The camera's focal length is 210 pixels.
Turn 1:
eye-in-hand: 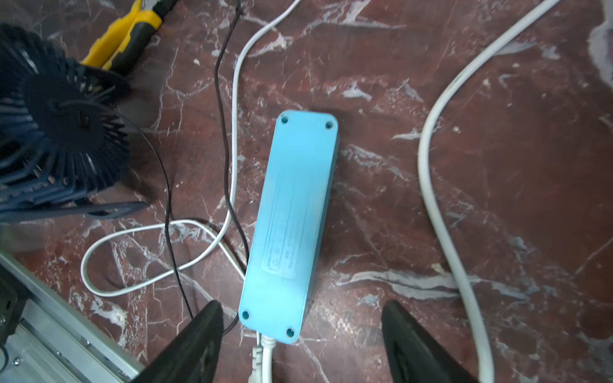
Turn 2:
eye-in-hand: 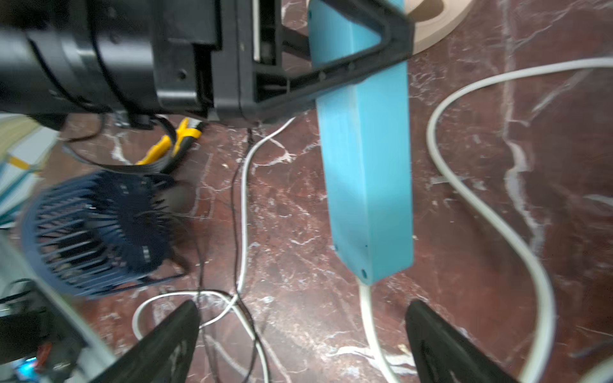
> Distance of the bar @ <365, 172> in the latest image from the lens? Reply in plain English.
It's 10.9 cm away.
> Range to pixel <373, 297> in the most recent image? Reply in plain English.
23.0 cm, roughly.
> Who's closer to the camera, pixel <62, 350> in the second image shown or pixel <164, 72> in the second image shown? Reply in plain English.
The nearer one is pixel <164, 72> in the second image shown.
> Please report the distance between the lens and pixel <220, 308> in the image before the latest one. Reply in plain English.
It's about 9.2 cm away.
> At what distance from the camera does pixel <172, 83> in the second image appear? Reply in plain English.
7.0 cm or so.
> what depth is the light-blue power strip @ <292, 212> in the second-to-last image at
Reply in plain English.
16.5 cm, roughly.
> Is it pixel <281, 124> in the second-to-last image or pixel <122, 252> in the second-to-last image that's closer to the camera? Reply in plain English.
Pixel <281, 124> in the second-to-last image sits closer.
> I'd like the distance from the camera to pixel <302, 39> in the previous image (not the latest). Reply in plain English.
Approximately 20.8 cm.
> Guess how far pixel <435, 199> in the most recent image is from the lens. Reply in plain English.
The camera is 23.2 cm from pixel <435, 199> in the most recent image.
